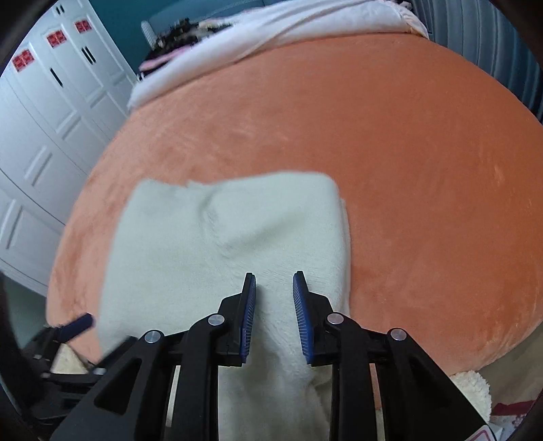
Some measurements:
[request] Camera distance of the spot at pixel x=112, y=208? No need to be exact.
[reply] Around 0.37 meters.
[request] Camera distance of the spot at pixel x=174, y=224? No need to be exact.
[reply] Around 0.19 meters.
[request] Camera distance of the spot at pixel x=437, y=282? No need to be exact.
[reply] Around 0.15 meters.
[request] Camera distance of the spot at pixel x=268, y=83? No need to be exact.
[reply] Around 0.45 meters.
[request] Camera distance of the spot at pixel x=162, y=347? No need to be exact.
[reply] Around 0.06 meters.
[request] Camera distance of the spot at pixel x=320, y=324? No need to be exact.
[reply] Around 0.08 meters.
